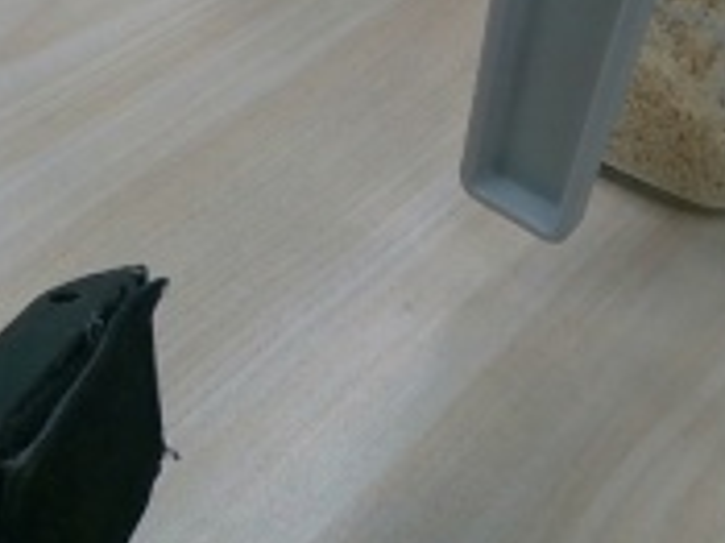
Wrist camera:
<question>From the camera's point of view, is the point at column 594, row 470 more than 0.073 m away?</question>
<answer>yep</answer>
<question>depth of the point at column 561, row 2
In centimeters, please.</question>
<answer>~12.3 cm</answer>
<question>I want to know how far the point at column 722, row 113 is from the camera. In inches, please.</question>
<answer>~6.3 in</answer>
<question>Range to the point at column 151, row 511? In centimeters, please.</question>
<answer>~14.8 cm</answer>
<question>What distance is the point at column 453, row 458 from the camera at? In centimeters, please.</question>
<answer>~15.4 cm</answer>
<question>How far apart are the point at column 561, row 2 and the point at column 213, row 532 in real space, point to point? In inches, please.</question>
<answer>~3.8 in</answer>
